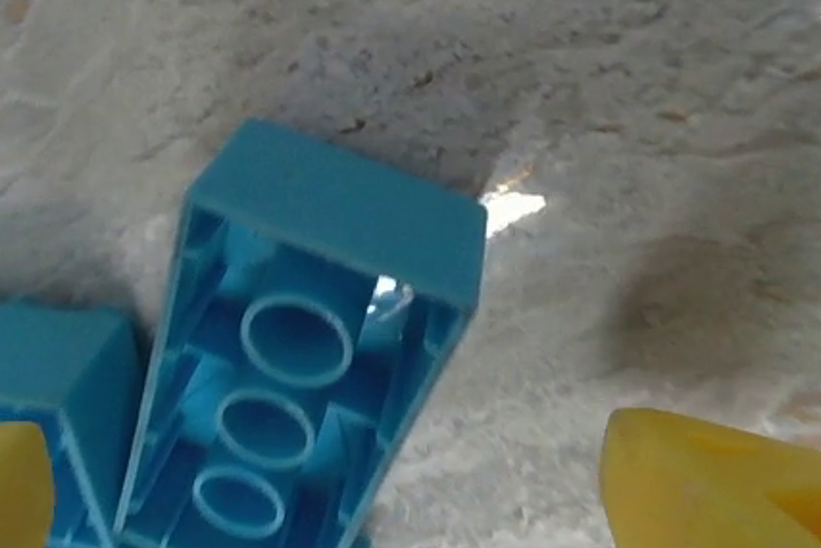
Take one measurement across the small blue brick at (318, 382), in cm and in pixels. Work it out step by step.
Physical size ≈ 3.1 cm
Endpoints: (161, 322), (414, 419)
Apparent size = √((414 - 161)² + (419 - 322)²) = 271 px
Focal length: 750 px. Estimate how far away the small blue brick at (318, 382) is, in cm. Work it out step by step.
Distance = focal length × physical size / apparent size = 750 × 3.1 / 271 = 8.6 cm
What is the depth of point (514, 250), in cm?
9.7
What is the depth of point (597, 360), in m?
0.102
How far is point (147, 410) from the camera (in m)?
0.095
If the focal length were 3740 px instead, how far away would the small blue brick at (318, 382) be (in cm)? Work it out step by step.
Distance = focal length × physical size / apparent size = 3740 × 3.1 / 271 = 42.8 cm
